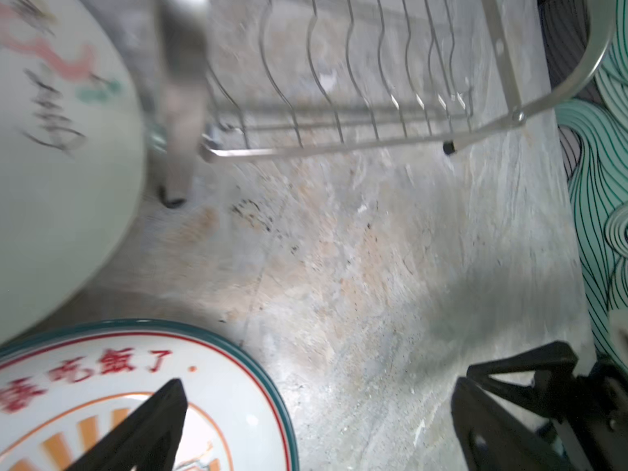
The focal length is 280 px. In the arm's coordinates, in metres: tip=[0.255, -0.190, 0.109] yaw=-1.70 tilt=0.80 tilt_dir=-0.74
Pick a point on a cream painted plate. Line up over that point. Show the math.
Cream painted plate: pixel (38, 126)
Spot straight below the gripper: (234, 336)
Gap right in the picture ≈ -0.106 m
Gap up in the picture ≈ 0.106 m
Picture right, in the arm's axes = (cos(yaw), sin(yaw)) = (cos(-1.70), sin(-1.70)) = (-0.129, -0.992)
Picture up, in the arm's axes = (-sin(yaw), cos(yaw)) = (0.992, -0.129)
Move = gap right × picture right + gap up × picture up = -0.106 × (-0.129, -0.992) + 0.106 × (0.992, -0.129) = (0.119, 0.091) m
Goal = tip + move = (0.255, -0.190) + (0.119, 0.091) = (0.374, -0.099) m
Distance to move = √(0.119² + 0.091²) = 0.150 m
Lined up before moving (within 0.02 m)? 0.150 ≥ 0.02, so no
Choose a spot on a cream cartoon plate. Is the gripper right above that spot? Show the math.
Cream cartoon plate: pixel (27, 406)
Spot straight below the gripper: (234, 336)
Gap right in the picture ≈ -0.096 m
Gap up in the picture ≈ -0.020 m
Picture right, in the arm's axes = (cos(yaw), sin(yaw)) = (cos(-1.70), sin(-1.70)) = (-0.129, -0.992)
Picture up, in the arm's axes = (-sin(yaw), cos(yaw)) = (0.992, -0.129)
Move = gap right × picture right + gap up × picture up = -0.096 × (-0.129, -0.992) + (-0.020) × (0.992, -0.129) = (-0.007, 0.098) m
Goal = tip + move = (0.255, -0.190) + (-0.007, 0.098) = (0.248, -0.092) m
Distance to move = √((-0.007)² + 0.098²) = 0.098 m
Lined up (within 0.02 m)? 0.098 ≥ 0.02, so no
